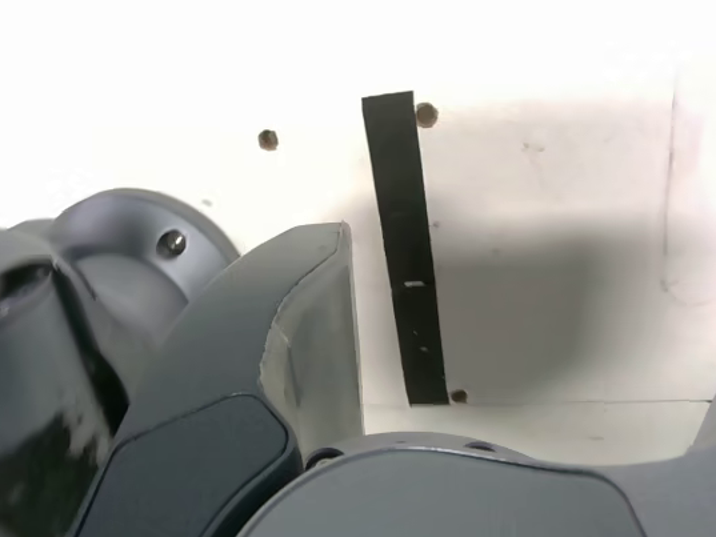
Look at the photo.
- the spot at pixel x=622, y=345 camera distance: 23.1 cm.
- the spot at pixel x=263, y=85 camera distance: 20.3 cm.
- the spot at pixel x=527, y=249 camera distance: 21.8 cm.
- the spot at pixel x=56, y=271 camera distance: 15.4 cm.
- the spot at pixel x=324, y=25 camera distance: 19.1 cm.
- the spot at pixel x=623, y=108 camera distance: 19.0 cm.
